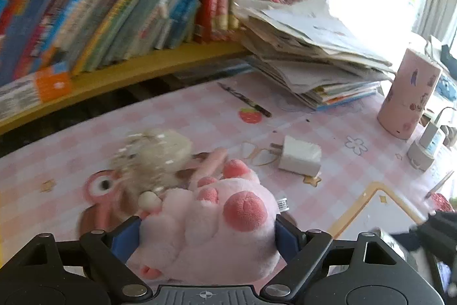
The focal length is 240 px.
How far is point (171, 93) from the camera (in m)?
0.409
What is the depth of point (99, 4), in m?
0.328
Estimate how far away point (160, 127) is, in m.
0.343
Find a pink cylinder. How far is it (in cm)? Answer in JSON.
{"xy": [394, 119], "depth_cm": 35.3}
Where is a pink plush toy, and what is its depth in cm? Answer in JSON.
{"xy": [212, 234], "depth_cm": 11.5}
